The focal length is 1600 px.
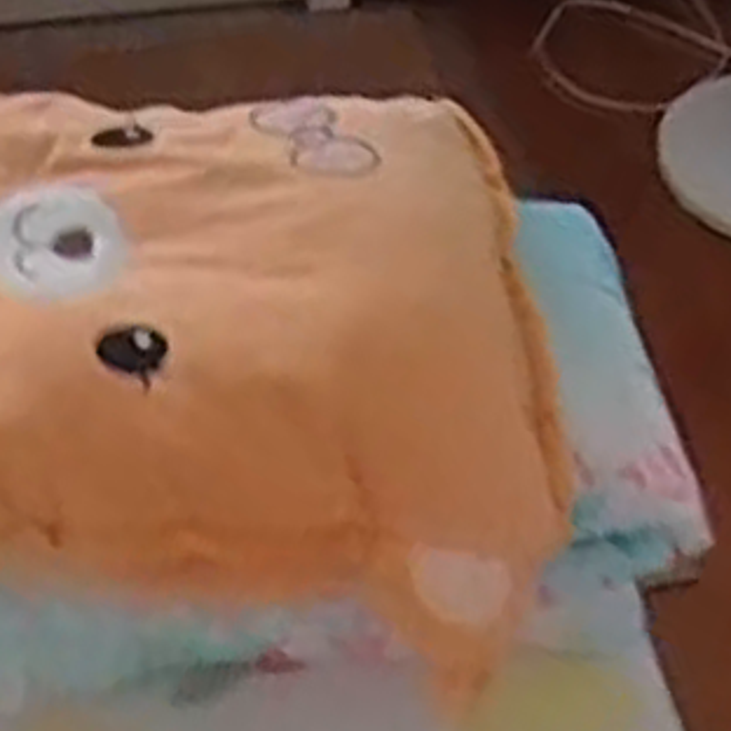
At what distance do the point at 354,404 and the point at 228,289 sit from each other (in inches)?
3.30

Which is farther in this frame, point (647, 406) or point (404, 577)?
point (647, 406)

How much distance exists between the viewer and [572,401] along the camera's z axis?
827mm

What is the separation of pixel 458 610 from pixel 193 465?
14.0cm

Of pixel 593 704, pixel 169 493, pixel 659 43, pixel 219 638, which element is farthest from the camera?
pixel 659 43

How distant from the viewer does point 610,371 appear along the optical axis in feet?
2.812

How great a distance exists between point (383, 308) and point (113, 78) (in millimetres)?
1034

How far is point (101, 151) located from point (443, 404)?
230mm

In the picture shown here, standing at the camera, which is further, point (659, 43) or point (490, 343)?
point (659, 43)

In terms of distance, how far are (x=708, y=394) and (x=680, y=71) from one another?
54.2 cm

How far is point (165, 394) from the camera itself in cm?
70.4

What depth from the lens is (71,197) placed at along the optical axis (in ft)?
2.615

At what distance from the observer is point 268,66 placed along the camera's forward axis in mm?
1748

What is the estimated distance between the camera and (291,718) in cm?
84.7

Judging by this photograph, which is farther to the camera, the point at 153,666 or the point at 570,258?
the point at 570,258

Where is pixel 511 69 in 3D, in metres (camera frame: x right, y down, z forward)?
(0.161, -0.327, 1.831)

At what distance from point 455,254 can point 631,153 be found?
1024mm

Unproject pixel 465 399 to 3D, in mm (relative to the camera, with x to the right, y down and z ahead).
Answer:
(47, 16, 762)

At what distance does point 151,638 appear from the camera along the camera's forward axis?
0.775 meters

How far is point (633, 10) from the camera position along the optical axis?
194.8cm

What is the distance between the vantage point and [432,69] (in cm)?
182.6

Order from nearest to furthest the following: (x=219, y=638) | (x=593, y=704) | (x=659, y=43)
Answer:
(x=219, y=638)
(x=593, y=704)
(x=659, y=43)

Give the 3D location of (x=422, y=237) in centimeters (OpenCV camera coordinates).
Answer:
(2.8, -6.3, 81.2)
